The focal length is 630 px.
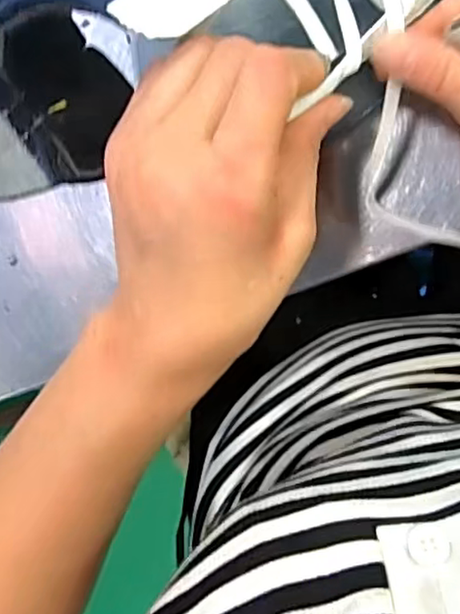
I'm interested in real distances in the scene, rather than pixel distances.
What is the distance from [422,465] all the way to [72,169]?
17.0 cm

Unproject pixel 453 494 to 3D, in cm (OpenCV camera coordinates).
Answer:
(6.8, 5.6, 19.8)

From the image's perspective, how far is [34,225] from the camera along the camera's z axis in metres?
0.376

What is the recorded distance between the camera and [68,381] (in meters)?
0.259

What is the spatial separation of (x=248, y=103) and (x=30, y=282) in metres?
0.237

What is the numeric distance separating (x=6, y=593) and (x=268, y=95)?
216 mm

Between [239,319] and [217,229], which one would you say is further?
[239,319]

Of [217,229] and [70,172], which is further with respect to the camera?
[70,172]

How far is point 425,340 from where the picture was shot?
0.389 meters

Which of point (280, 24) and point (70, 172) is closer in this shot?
point (280, 24)

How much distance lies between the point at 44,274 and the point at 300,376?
0.565ft

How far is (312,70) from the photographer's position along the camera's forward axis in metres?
0.199

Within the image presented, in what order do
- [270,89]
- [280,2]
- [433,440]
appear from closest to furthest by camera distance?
[270,89], [280,2], [433,440]

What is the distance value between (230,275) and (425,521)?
3.76 inches

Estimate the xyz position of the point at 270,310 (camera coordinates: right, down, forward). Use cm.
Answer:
(1.5, 0.1, 23.2)

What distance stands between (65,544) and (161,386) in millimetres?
82

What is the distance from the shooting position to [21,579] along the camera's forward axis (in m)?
0.269

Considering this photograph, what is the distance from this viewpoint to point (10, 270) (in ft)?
1.259

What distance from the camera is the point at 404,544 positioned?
191mm

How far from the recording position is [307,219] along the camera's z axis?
0.756 ft

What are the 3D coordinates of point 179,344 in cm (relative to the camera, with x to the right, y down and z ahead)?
(-1.7, 1.2, 22.7)

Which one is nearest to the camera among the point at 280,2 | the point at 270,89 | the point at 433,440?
the point at 270,89

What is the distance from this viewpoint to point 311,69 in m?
0.199
